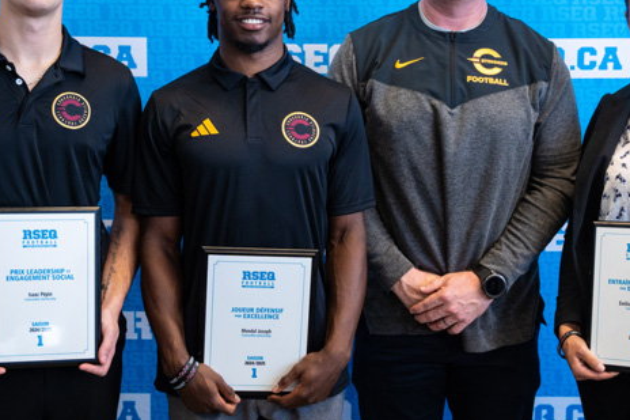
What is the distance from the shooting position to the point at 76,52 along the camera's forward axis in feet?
6.02

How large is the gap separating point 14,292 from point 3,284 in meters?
0.03

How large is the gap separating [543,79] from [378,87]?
0.42 metres

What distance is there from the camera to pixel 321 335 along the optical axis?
1824 millimetres

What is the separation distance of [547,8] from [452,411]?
1284 millimetres

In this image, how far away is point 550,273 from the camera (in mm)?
2648

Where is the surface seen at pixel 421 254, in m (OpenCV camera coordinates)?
(0.26, 0.11, 2.00)

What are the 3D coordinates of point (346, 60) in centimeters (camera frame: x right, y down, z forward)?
(8, -38, 206)

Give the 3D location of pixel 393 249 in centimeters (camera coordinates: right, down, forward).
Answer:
(19, 10, 197)

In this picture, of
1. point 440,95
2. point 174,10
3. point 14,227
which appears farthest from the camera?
point 174,10

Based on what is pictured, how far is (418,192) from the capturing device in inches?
78.2

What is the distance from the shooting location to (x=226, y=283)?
5.66 feet

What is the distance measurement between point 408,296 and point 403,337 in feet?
0.46

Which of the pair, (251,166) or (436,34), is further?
(436,34)

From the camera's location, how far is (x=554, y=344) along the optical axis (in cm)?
268

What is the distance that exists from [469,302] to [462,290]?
0.03 meters

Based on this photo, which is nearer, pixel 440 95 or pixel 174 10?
pixel 440 95

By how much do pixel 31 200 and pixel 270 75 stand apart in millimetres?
574

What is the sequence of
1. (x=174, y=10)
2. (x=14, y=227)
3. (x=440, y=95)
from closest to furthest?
(x=14, y=227), (x=440, y=95), (x=174, y=10)

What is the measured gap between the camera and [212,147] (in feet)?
5.68

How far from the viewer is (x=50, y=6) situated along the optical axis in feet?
5.84

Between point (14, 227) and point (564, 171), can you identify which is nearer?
point (14, 227)

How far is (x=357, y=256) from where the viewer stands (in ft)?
6.00
